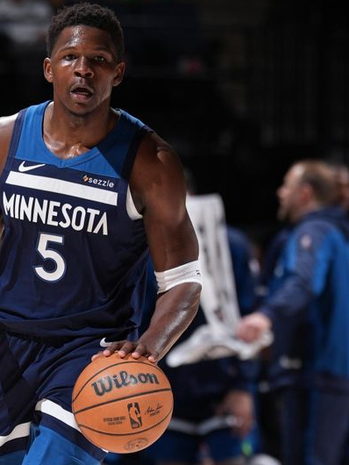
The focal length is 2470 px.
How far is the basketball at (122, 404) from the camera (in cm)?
739.5
